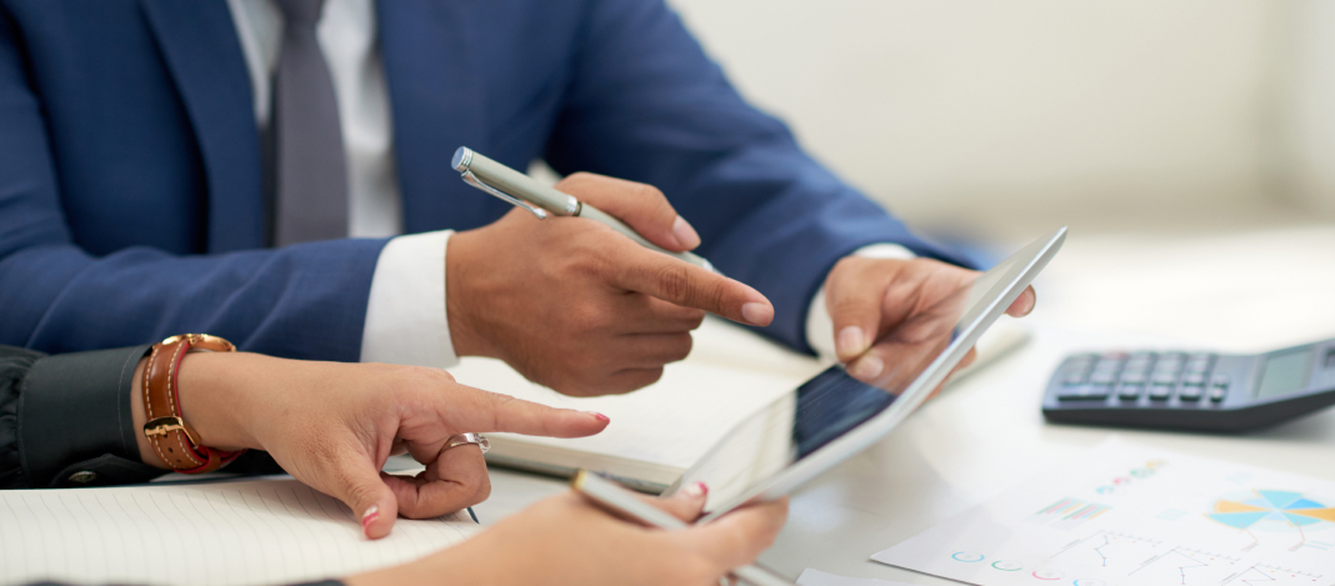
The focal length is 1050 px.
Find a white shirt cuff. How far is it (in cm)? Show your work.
Location: (409, 305)
Edges: (405, 364), (415, 234)
Apparent span = √((415 − 405)² + (364 − 234)²) = 130 px
True span ≈ 7.2 cm
Depth = focal length × true span / apparent span = 1050 × 7.2 / 130 = 58.2 cm
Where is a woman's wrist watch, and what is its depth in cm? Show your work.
Location: (169, 406)
Edges: (171, 336), (184, 472)
Apparent span = √((184 − 171)² + (472 − 336)²) = 137 px
True span ≈ 6.5 cm
Depth = focal length × true span / apparent span = 1050 × 6.5 / 137 = 49.8 cm
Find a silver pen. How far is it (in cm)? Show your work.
Location: (544, 198)
Edges: (453, 160), (711, 268)
Apparent span = √((711 − 453)² + (268 − 160)²) = 280 px
True span ≈ 13.6 cm
Depth = focal length × true span / apparent span = 1050 × 13.6 / 280 = 51.0 cm
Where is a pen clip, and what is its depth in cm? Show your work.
Location: (503, 194)
Edges: (460, 174), (546, 216)
Apparent span = √((546 − 460)² + (216 − 174)²) = 96 px
True span ≈ 4.5 cm
Depth = focal length × true span / apparent span = 1050 × 4.5 / 96 = 49.2 cm
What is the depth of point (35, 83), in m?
0.726
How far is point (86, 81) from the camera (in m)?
0.735
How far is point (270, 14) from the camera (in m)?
0.802
